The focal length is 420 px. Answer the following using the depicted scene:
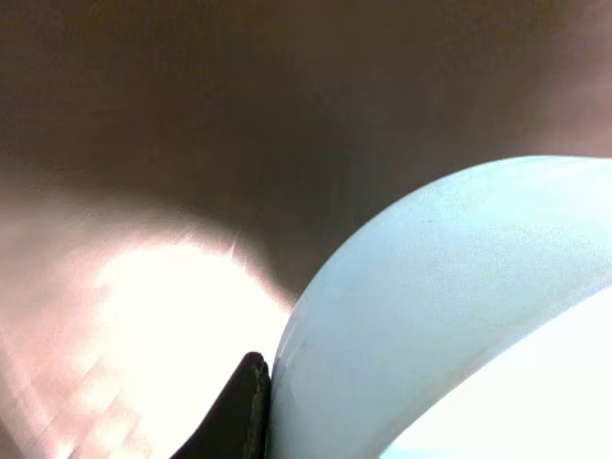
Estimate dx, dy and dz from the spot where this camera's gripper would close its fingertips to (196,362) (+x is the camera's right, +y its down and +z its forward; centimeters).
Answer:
(-2.6, 0.9, 3.5)

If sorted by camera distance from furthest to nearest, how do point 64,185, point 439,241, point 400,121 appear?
point 400,121 → point 64,185 → point 439,241

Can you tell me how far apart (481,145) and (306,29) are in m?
0.06

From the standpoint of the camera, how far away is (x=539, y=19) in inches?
4.58

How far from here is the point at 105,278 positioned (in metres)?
0.11

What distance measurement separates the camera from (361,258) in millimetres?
80

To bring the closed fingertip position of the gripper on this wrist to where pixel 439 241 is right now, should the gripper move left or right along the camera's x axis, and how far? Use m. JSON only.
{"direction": "right", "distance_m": 0.031}

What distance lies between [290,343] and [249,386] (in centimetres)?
1.2

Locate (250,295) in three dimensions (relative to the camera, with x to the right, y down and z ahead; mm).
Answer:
(-17, 20, 125)

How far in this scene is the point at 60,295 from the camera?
0.348 ft

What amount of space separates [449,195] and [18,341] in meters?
0.12

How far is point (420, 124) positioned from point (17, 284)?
0.12m

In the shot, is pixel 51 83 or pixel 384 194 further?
pixel 384 194

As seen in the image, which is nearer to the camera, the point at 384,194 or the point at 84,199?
the point at 84,199

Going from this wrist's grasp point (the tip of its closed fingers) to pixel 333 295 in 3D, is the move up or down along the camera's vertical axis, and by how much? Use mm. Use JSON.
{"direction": "up", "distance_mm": 22}

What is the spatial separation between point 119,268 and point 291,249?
1.91 inches

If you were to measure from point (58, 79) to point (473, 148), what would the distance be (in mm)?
112

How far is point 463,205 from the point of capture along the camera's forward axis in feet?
0.25

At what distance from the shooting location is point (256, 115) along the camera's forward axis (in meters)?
0.10

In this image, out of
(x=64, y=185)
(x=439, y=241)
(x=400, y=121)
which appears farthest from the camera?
(x=400, y=121)

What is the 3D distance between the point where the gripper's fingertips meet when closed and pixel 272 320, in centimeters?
3.7

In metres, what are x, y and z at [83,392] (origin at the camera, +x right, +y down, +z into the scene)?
(-0.068, 0.050, 0.121)

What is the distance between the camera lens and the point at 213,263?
0.383ft

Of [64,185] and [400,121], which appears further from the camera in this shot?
[400,121]

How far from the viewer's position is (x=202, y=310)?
0.401 ft

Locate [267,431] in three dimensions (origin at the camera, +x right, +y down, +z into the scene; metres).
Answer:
(-0.007, 0.036, 0.073)

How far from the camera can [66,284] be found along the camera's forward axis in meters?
0.10
